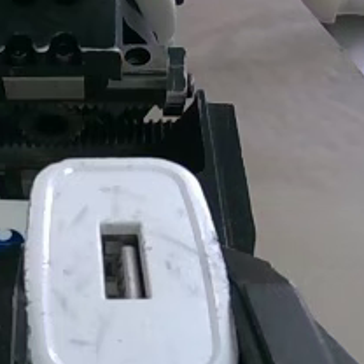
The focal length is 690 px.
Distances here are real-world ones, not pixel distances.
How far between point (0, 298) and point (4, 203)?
0.070m

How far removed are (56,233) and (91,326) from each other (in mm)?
15

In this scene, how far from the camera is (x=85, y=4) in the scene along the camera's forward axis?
0.525 ft

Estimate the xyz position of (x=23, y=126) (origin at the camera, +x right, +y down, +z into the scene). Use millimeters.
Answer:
(-38, -13, 164)

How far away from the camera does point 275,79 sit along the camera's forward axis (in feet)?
0.938

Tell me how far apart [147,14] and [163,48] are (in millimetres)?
21

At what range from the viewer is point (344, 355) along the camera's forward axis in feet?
0.240

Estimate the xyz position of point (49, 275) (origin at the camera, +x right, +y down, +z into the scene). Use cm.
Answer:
(-1.5, 1.1, 7.7)

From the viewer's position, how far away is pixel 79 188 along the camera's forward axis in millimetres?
91

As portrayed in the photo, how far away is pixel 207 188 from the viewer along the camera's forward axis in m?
0.152

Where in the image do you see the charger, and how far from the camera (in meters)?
(125, 319), 0.074 meters

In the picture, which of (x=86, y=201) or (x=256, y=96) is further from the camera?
(x=256, y=96)

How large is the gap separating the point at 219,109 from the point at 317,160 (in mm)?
86

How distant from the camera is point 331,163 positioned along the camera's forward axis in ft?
0.812

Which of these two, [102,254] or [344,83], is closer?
[102,254]

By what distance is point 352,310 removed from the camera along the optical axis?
0.194m

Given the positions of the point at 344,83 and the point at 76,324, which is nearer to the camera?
the point at 76,324

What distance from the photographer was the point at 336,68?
0.974 ft
